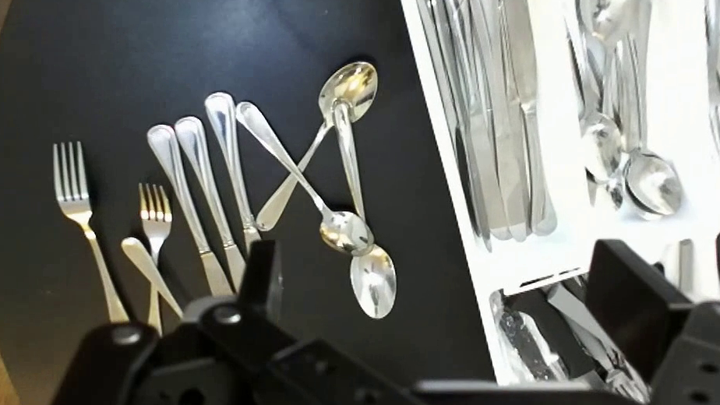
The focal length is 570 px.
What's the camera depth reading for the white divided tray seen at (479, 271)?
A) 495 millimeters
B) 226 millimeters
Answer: A
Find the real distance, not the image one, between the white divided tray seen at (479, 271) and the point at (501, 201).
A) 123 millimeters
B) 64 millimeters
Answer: B
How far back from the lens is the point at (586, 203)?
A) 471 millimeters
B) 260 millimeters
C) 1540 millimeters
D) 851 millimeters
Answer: A
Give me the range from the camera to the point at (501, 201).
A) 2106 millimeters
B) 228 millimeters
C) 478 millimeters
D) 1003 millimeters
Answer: C
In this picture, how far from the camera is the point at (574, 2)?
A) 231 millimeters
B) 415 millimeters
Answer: B
